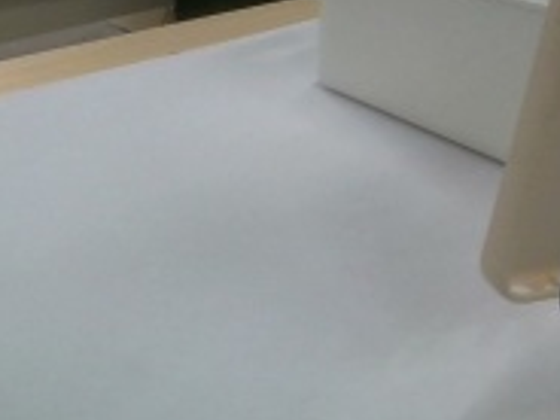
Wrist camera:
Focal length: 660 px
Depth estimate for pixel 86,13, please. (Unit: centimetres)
About 165.7 cm.
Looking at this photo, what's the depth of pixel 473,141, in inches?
About 15.5 in.
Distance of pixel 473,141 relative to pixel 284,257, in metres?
About 0.156 m.
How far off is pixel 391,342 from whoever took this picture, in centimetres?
About 26.5 cm.
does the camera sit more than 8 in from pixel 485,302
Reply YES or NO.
YES.
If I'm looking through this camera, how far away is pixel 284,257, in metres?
About 0.299 m.
